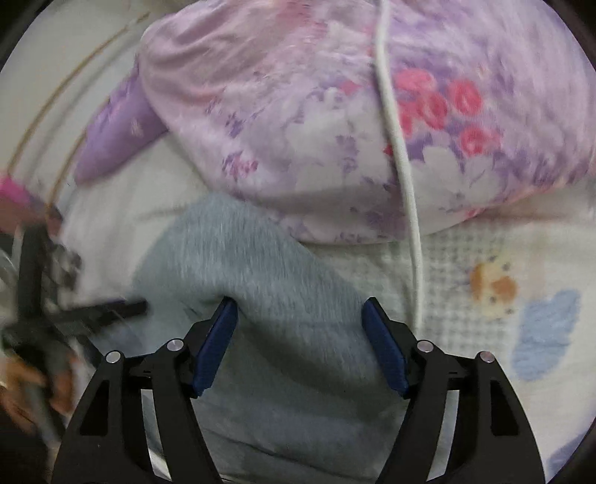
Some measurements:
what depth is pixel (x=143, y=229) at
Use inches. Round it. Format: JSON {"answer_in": 10}
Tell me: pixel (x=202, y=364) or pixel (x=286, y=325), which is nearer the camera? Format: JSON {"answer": "pixel (x=202, y=364)"}
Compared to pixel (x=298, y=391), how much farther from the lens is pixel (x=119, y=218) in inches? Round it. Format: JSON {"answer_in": 8}
